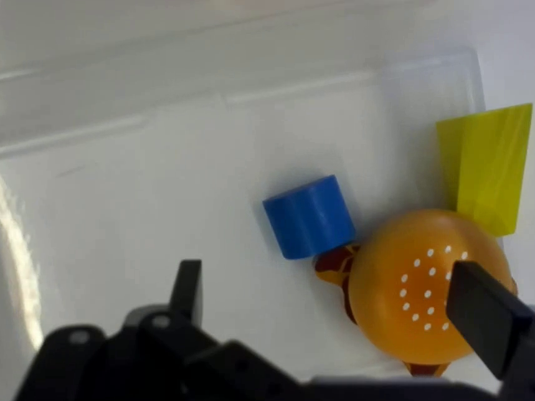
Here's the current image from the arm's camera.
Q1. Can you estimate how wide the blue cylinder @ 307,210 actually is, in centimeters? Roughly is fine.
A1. 3

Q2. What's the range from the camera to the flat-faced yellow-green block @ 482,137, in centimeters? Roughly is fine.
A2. 19

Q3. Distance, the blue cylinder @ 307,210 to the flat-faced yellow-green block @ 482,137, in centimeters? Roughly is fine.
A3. 8

